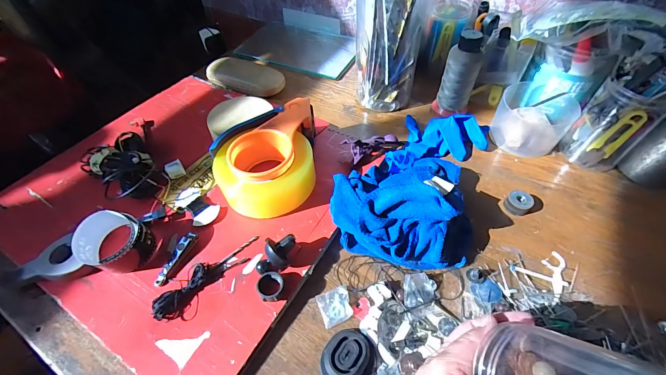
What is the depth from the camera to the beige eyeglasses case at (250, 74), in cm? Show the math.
Opposite edges: (207, 66), (284, 86)
Real span across the line of sight ≈ 14.9 cm
Span in the image = √((284 − 207)² + (86 − 66)²) = 80 px
Focal length ≈ 300 px
Distance = focal length × real span ÷ span in the image = 300 × 14.9 ÷ 80 = 55.9 cm
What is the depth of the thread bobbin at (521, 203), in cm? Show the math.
Opposite edges: (503, 203), (535, 203)
Real span across the line of sight ≈ 4.0 cm
Span in the image = 535 − 503 = 32 px
Distance = focal length × real span ÷ span in the image = 300 × 4.0 ÷ 32 = 37.5 cm
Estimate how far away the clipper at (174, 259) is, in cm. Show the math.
Opposite edges: (193, 233), (156, 286)
Real span across the line of sight ≈ 7.2 cm
Span in the image = √((193 − 156)² + (286 − 233)²) = 65 px
Distance = focal length × real span ÷ span in the image = 300 × 7.2 ÷ 65 = 33.2 cm
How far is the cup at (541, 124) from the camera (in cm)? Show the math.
Opposite edges: (491, 119), (577, 119)
Real span across the line of sight ≈ 12.7 cm
Span in the image = 577 − 491 = 86 px
Distance = focal length × real span ÷ span in the image = 300 × 12.7 ÷ 86 = 44.3 cm
